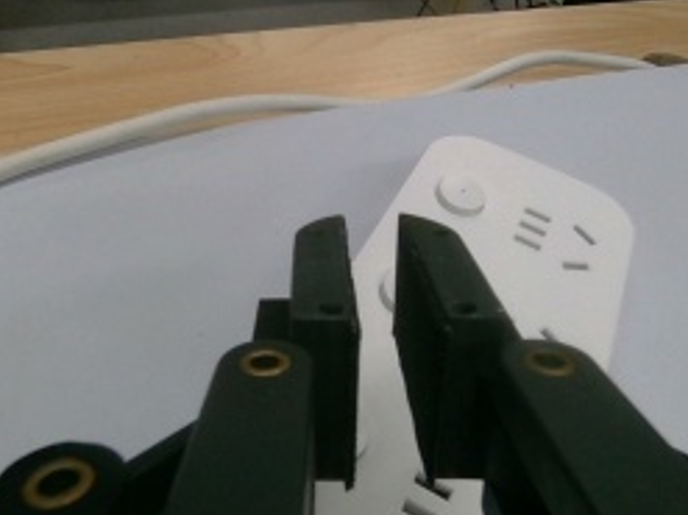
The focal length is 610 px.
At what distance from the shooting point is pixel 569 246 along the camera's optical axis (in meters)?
0.175

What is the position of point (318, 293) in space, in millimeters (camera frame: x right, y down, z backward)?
(-4, 5, -83)

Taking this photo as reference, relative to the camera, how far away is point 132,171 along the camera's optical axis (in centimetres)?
20.6

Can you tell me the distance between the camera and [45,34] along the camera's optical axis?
131.2 centimetres

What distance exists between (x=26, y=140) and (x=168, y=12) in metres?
1.374

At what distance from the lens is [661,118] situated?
0.288 meters

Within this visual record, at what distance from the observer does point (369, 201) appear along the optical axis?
0.217m

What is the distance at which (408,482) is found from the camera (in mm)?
123

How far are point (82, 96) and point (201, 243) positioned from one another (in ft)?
0.393

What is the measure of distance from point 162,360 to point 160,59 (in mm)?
180

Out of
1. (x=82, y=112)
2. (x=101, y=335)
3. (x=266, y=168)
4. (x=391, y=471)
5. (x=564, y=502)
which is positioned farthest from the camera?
(x=82, y=112)

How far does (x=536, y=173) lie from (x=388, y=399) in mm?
103

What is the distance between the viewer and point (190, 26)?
1.430 m

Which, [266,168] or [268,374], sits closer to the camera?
[268,374]

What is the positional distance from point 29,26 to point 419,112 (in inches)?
54.72

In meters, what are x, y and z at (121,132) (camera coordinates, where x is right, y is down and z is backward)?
(-0.079, -0.045, -0.208)

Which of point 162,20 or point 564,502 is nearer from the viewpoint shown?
point 564,502

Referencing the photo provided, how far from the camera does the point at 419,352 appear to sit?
9.1cm

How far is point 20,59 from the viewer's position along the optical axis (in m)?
0.269

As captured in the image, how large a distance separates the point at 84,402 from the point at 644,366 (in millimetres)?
164

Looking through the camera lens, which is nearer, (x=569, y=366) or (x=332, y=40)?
(x=569, y=366)

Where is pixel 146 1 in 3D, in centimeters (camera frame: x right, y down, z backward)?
(-50.2, -65.1, -147.4)

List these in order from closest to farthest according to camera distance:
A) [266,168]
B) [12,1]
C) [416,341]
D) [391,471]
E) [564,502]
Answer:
[564,502], [416,341], [391,471], [266,168], [12,1]
